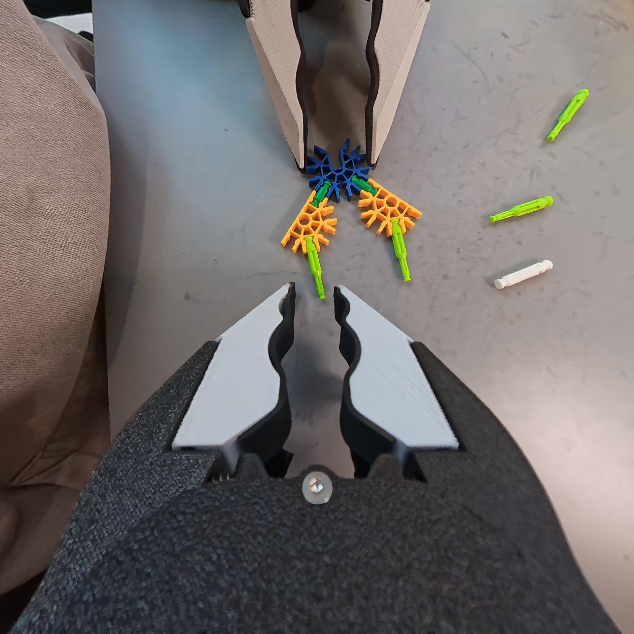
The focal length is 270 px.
pixel column 617, row 619 camera range: 0.146 metres
the light green rod at column 315, row 265 depth (from camera): 0.154 metres
camera range gap pixel column 82, row 176 over pixel column 412, row 379: 0.044 metres
more distant of pixel column 408, row 375 / pixel column 624, row 268: pixel column 624, row 268
lens-to-pixel column 545, row 275 distance: 0.161 metres
pixel column 388, row 396 depth estimate: 0.076 metres
